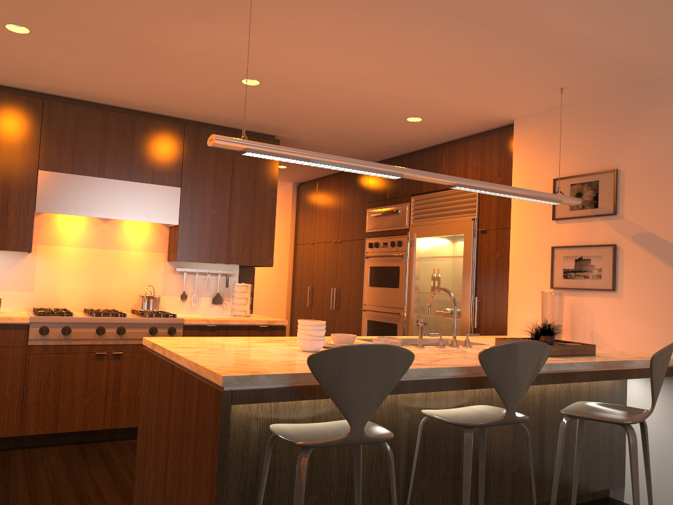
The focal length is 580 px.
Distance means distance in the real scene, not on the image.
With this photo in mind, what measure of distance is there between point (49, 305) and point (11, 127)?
140cm

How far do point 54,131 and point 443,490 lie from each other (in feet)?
12.3

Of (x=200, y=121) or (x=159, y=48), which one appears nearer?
(x=159, y=48)

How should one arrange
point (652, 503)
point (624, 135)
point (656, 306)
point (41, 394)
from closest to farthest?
point (652, 503) < point (656, 306) < point (624, 135) < point (41, 394)

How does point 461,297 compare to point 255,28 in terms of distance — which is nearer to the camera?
point 255,28

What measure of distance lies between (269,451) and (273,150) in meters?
1.32

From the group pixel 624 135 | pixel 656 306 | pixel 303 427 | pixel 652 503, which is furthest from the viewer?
pixel 624 135

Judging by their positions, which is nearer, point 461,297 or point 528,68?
point 528,68

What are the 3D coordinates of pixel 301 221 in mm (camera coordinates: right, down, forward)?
(-468, -407, 7760)

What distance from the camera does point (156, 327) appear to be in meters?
4.45

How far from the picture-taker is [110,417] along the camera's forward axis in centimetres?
429

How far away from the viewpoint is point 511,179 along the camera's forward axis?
4.58 metres

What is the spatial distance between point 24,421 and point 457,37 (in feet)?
12.2

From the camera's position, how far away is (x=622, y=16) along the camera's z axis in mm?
2792

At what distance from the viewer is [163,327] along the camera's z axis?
448cm

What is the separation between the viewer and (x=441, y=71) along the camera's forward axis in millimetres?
3612

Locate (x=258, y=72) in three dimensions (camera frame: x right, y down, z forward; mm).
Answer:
(-506, -1168, 3788)

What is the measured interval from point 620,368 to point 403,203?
3.03 m

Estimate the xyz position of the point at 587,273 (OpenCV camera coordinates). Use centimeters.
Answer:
(167, 14, 387)

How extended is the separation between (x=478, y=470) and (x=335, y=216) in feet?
14.3

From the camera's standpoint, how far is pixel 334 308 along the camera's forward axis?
678 cm

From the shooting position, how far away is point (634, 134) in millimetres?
3666

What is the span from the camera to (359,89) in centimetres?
401
